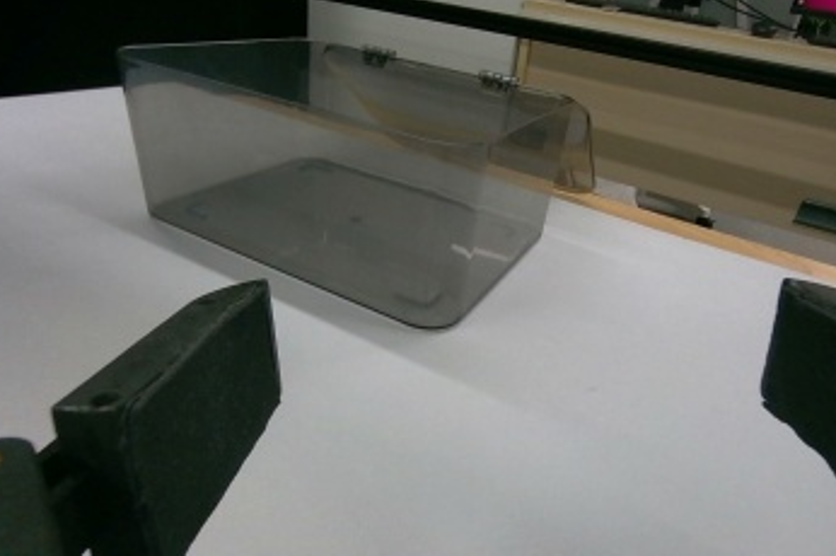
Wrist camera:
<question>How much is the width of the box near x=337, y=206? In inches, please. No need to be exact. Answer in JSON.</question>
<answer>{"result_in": 10}</answer>
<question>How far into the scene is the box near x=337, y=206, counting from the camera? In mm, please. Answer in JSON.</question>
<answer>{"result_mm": 255}</answer>
